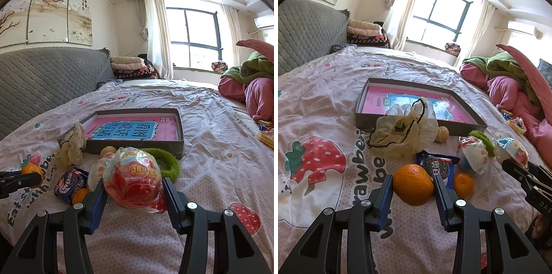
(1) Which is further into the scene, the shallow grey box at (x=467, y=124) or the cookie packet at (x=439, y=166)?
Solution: the shallow grey box
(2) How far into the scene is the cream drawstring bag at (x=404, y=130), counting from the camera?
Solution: roughly 186 mm
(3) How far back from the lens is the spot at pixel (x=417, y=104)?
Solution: roughly 196 mm
